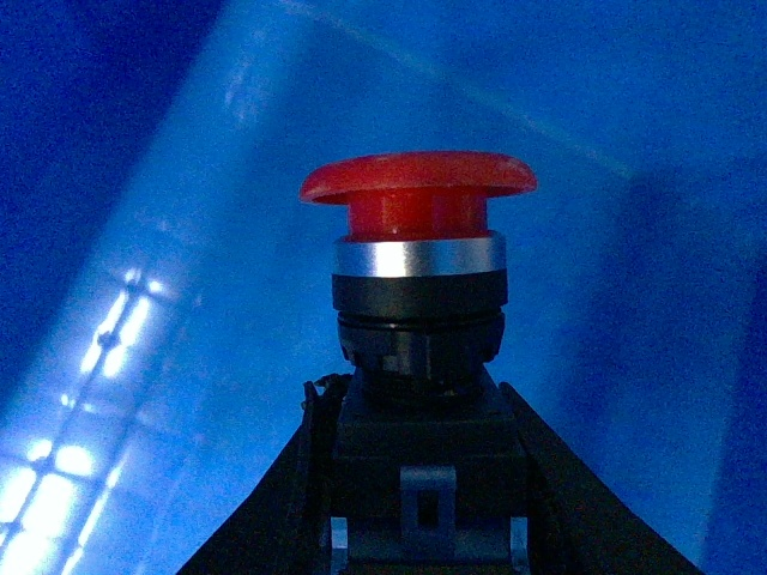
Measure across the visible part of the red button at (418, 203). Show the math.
True span ≈ 1.4 cm
Opposite edges: (416, 152), (420, 238)
Apparent span = √((420 - 416)² + (238 - 152)²) = 86 px
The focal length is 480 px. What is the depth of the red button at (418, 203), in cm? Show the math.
Distance from the camera = focal length · true span / apparent span = 480 · 1.4 / 86 = 7.8 cm
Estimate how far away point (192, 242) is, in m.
0.201
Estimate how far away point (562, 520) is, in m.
0.067
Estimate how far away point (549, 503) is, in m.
0.071
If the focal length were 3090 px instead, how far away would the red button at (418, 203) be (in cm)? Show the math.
Distance from the camera = focal length · true span / apparent span = 3090 · 1.4 / 86 = 50.3 cm
